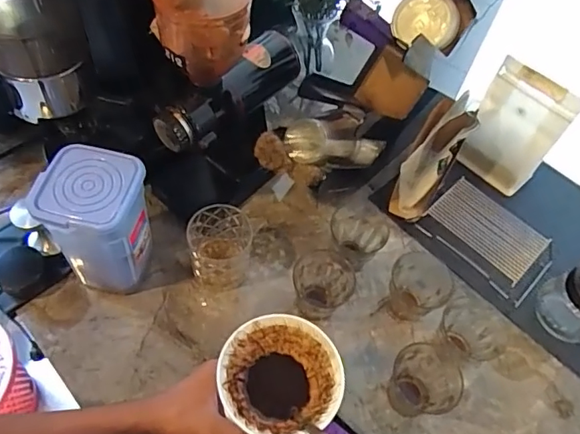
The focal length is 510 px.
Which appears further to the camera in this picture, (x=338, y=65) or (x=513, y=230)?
(x=338, y=65)

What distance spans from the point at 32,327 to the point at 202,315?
21.7 centimetres

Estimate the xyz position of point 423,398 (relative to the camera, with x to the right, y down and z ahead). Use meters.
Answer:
(0.169, 0.230, 0.662)

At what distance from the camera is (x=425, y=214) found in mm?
756

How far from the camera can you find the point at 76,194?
54.8 cm

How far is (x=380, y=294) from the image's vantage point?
741mm

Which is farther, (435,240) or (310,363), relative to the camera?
(435,240)

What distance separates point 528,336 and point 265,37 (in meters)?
0.55

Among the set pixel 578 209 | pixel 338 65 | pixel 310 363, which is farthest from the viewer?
pixel 338 65

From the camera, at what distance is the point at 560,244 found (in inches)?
34.04

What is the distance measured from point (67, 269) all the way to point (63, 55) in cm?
28.3

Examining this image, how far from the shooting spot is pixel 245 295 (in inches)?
28.07

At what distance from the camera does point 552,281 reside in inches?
28.86

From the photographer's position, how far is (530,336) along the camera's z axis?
0.73 meters

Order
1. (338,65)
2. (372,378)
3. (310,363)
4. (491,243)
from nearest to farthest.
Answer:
(310,363) → (372,378) → (491,243) → (338,65)

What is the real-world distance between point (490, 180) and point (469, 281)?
0.661ft

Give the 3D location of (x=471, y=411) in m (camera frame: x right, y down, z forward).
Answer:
(0.225, 0.242, 0.654)

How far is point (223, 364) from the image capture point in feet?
1.54

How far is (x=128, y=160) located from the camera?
1.850 ft

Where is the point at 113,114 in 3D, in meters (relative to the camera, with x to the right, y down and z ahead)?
(-0.243, -0.141, 0.683)

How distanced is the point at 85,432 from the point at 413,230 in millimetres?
516

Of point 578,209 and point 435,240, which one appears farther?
point 578,209

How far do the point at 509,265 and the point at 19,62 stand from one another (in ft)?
2.26
